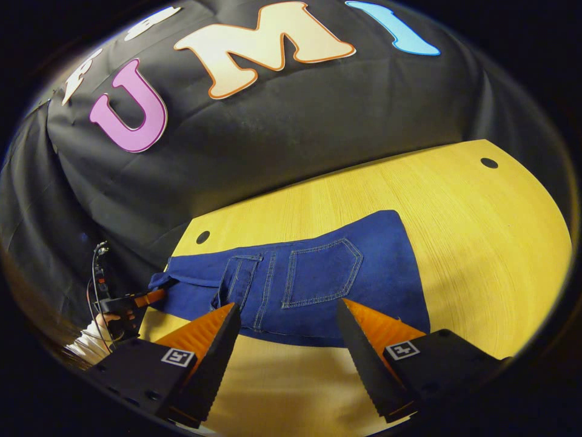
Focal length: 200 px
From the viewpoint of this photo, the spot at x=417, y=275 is 21.6 centimetres away.
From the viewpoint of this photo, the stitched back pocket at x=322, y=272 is 27.7 centimetres away.
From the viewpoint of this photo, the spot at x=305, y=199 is 52.5 centimetres away.
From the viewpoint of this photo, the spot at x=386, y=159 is 50.1 centimetres away.
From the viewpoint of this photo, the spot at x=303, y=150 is 48.0 centimetres away.
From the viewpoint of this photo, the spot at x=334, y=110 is 39.0 centimetres away.
